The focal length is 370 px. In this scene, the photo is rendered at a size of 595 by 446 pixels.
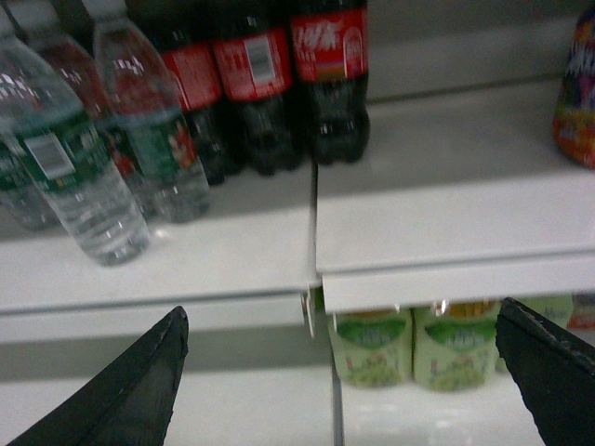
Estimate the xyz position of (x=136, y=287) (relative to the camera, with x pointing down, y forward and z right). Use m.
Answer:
(0.052, 0.335, -0.151)

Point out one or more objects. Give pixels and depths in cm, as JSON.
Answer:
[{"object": "shelf joint", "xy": [311, 269], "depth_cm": 32.0}]

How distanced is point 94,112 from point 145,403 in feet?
1.132

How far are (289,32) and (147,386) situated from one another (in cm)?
37.7

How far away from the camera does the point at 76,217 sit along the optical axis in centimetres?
33.1

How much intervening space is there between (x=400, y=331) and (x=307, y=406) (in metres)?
0.168

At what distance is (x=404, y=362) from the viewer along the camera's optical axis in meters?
0.454

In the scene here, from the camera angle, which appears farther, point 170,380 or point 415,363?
point 415,363

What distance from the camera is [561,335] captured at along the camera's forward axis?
0.080m

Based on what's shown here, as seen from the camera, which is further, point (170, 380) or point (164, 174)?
point (164, 174)

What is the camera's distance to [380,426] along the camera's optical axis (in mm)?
443

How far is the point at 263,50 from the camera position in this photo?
36.4 centimetres

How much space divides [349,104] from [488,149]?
160 mm

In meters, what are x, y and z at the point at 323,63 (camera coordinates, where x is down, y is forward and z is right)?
(-0.164, 0.365, 0.020)

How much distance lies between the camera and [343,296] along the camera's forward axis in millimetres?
303

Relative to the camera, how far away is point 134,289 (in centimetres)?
33.3

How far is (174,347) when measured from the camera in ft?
0.299

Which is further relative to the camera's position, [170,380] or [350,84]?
[350,84]
